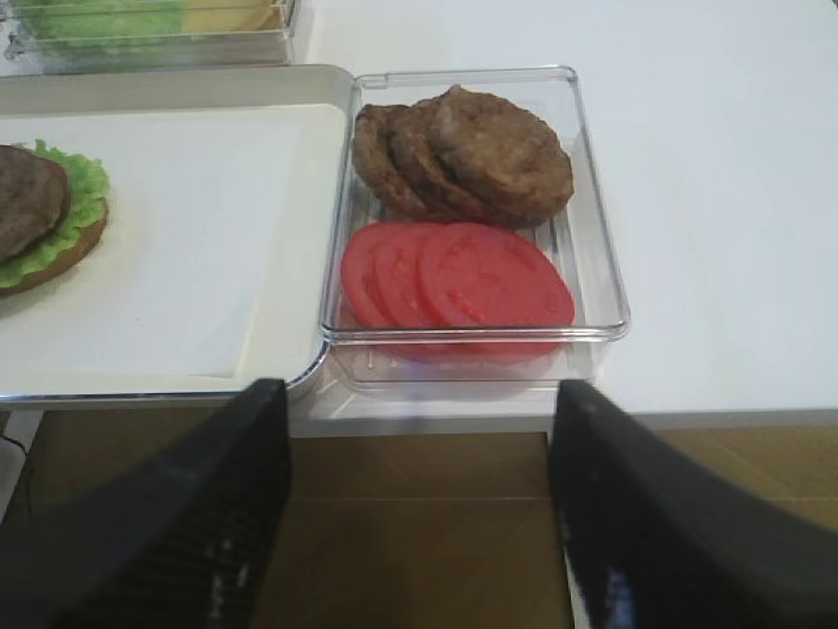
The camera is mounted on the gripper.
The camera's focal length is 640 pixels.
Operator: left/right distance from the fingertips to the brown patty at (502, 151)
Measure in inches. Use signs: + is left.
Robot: -1.8
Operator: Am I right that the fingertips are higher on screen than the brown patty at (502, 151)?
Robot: no
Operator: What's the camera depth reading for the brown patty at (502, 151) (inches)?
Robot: 13.6
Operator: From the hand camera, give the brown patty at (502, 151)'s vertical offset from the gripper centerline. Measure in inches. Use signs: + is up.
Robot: +0.5
